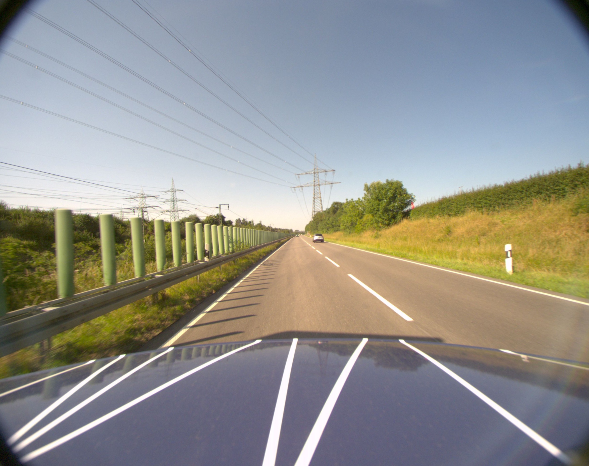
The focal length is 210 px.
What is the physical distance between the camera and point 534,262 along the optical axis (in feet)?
24.0

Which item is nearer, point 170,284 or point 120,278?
point 170,284

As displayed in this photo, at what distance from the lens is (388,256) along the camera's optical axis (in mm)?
13486

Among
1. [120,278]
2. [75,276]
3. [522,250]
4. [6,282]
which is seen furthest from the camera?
[522,250]

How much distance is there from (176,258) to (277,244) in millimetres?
24507

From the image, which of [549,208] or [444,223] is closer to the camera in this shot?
[549,208]

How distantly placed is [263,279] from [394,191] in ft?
78.3

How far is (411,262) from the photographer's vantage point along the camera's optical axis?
419 inches

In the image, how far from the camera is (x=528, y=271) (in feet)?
23.8

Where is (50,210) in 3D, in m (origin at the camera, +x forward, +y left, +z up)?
(34.09, 40.38, 4.01)

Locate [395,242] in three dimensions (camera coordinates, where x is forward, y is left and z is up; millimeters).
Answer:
(20134, -9724, -703)

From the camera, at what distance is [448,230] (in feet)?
48.4

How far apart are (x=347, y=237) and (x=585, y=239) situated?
104 ft

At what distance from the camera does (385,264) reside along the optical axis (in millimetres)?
10161

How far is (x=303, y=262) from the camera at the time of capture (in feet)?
38.5

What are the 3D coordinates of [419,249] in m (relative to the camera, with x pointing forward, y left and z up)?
(13.82, -8.30, -0.96)

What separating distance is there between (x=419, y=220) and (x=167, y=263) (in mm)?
24931

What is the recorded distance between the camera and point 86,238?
30024mm

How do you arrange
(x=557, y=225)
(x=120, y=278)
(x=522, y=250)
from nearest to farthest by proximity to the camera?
(x=120, y=278)
(x=522, y=250)
(x=557, y=225)

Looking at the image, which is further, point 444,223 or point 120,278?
point 444,223

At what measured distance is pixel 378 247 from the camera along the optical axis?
20.1m

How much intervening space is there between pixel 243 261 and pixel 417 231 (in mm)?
15863

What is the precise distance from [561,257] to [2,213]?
50641 millimetres
